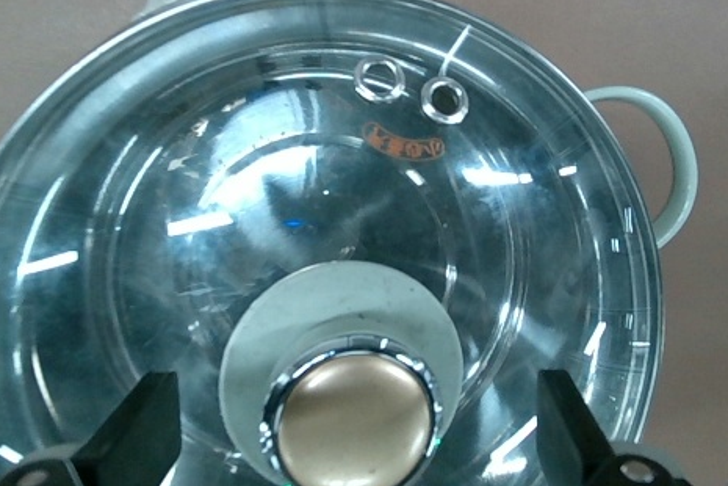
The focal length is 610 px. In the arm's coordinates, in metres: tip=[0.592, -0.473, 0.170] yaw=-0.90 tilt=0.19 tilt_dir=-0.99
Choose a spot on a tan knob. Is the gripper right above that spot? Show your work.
Tan knob: pixel (356, 422)
Where the gripper would land: (359, 383)
Offset right in the picture ≈ -0.002 m
Offset up in the picture ≈ -0.005 m
Picture right, in the arm's axes = (cos(yaw), sin(yaw)) = (cos(-0.90), sin(-0.90)) = (0.622, -0.783)
Picture up, in the arm's axes = (-sin(yaw), cos(yaw)) = (0.783, 0.622)
Move = offset right × picture right + offset up × picture up = -0.002 × (0.622, -0.783) + (-0.005) × (0.783, 0.622) = (-0.005, -0.002) m
New position = tip + move = (0.592, -0.473) + (-0.005, -0.002) = (0.587, -0.475) m
Length of the move = √((-0.005)² + (-0.002)²) = 0.005 m
Lined up (within 0.02 m)? 0.005 < 0.02, so yes
